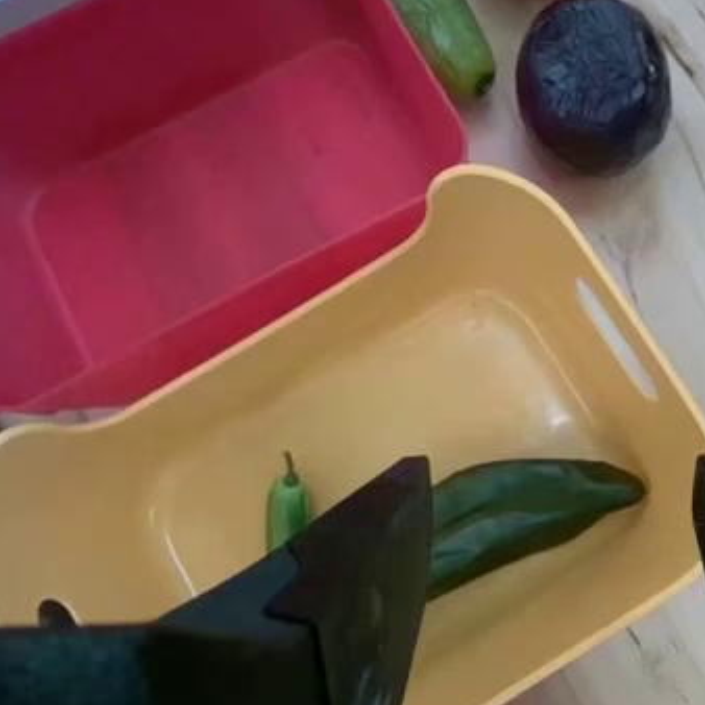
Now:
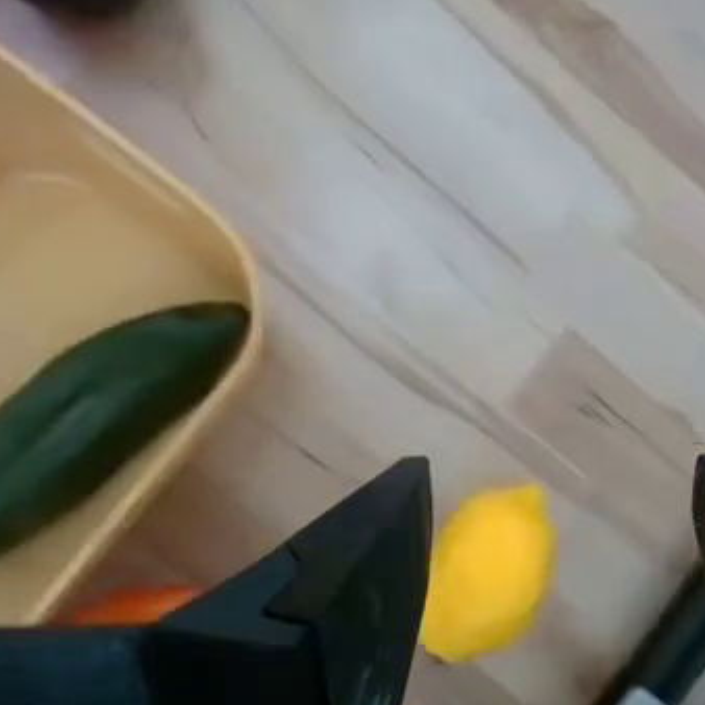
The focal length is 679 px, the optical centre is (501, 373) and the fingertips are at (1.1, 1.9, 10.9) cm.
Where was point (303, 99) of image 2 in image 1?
out of view
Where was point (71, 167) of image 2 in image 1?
[524, 300]
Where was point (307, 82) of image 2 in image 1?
out of view
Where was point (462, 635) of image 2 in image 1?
out of view
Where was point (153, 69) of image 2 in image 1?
[610, 226]
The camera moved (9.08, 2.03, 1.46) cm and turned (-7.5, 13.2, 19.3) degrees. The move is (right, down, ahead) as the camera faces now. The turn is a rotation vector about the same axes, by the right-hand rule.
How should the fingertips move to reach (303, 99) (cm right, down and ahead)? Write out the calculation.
In image 1: out of view, so can't triangulate
Depth by eye ≈ 27.5 cm
Right of the camera = (x - centre x) * depth / focal length = (303 - 501) * 27.5 / 679 = -8.0 cm
Down from the camera = (y - centre y) * depth / focal length = (99 - 373) * 27.5 / 679 = -11.1 cm
From the fingertips = (right, down, depth) - fingertips = (-8.0, -11.1, 27.5) - (1.1, 1.9, 10.9) = (-9.1, -13.0, 16.6) cm
If I closed now, would that point be between the fingertips? no
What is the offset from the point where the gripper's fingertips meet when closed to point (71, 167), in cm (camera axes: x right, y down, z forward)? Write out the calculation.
In image 1: (524, 300)
Lens distortion: small
Corrected for the turn = (524, 300) rotated by (7.5, -13.2, -19.3) degrees = (325, 230)
Parallax in x = 325 - 71 = 254 px
Pixels from centre = 325 - 501 = -176 px
Depth = (focal length * move right - pixels from centre * move ahead) / parallax = (679 * 9.08 - (-176) * 1.46) / 254 = (6165.32 - (-256.96)) / 254 = 6422.28 / 254 = 25.3 cm
Right of the camera ≈ -16.2 cm
Down from the camera ≈ -7.7 cm
From the fingertips = (right, down, depth) - fingertips = (-16.2, -7.7, 25.3) - (1.1, 1.9, 10.9) = (-17.3, -9.6, 14.4) cm
If I closed now, would that point be between the fingertips? no
